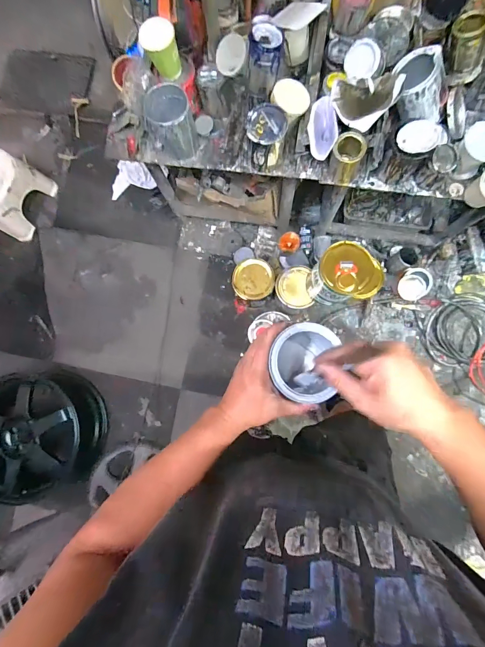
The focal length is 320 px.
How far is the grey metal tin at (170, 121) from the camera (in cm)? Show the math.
Endpoints: (159, 83), (179, 160)
Actual span ≈ 20.5 cm
Span in pixels = √((179 − 159)² + (160 − 83)²) = 80 px
Depth = focal length × actual span ÷ span in pixels = 320 × 20.5 ÷ 80 = 82.0 cm
